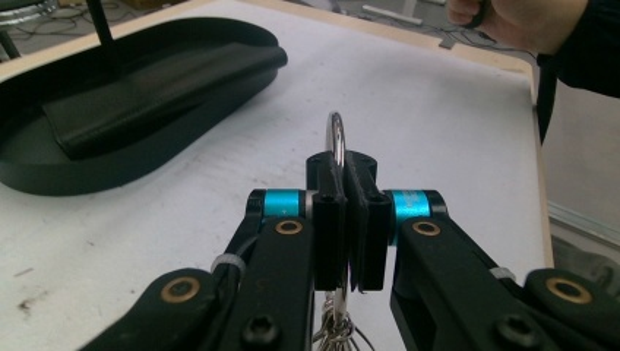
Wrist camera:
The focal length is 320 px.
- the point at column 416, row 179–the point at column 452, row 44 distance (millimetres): 379
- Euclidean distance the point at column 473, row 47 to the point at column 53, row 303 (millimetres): 598
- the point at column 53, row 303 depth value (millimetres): 168
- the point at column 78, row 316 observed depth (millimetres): 164
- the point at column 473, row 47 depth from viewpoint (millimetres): 513
